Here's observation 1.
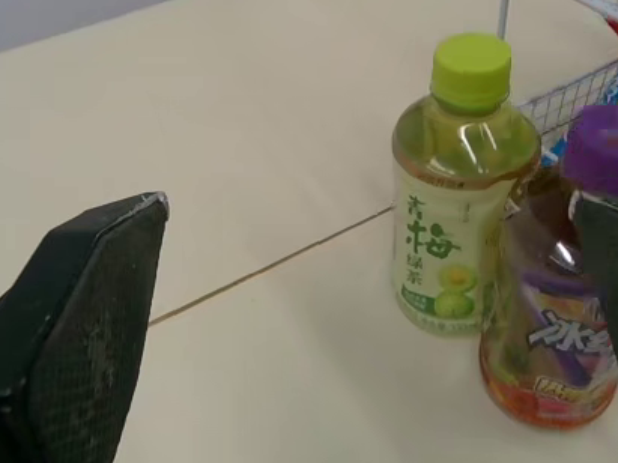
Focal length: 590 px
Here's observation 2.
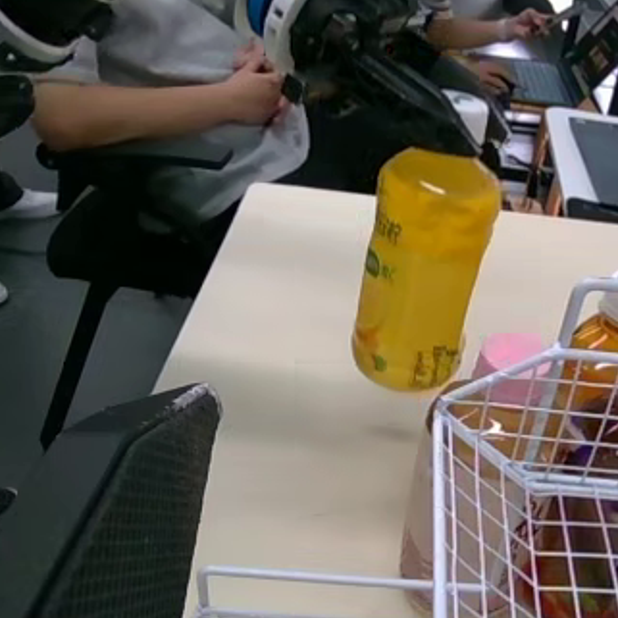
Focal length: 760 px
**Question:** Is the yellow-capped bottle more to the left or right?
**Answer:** right

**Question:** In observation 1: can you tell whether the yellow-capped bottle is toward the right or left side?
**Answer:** right

